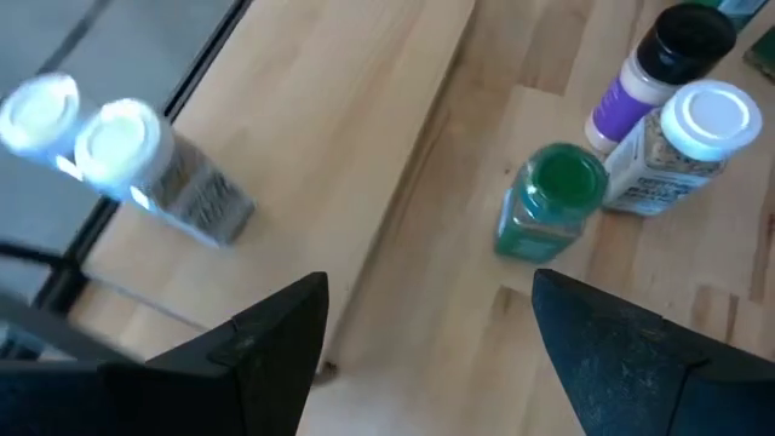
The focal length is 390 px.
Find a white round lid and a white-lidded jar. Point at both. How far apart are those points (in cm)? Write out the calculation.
White round lid: at (711, 114), depth ≈ 19.9 cm
White-lidded jar: at (673, 151), depth ≈ 21.2 cm
Offset in the image plane ≈ 2.0 cm
Depth offset = 21.2 − 19.9 = 1.3 cm
Distance = √(offset in the image plane² + depth offset²) = √(2.0² + 1.3²) = 2.4 cm
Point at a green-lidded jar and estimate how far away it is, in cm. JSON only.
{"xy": [555, 193], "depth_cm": 20.6}
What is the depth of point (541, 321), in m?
0.100
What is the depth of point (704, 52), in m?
0.222
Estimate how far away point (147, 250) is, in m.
0.286
